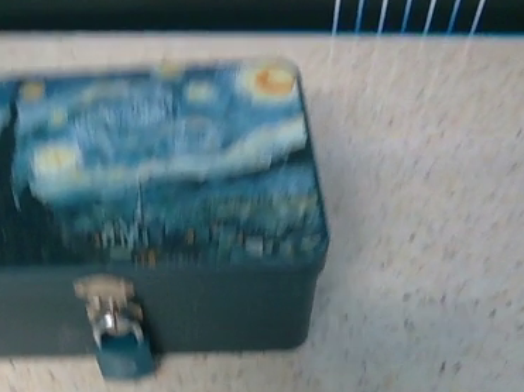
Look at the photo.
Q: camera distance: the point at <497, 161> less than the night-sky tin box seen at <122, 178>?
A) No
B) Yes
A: A)
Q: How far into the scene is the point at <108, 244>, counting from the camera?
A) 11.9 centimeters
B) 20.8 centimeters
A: B)
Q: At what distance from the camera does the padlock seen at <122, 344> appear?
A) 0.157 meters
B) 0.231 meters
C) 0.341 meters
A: B)
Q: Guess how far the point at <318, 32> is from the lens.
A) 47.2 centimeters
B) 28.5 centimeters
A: A)
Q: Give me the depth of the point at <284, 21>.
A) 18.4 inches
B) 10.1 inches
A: A)
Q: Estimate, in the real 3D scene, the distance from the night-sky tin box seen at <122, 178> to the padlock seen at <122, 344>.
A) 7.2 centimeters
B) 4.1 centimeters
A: A)
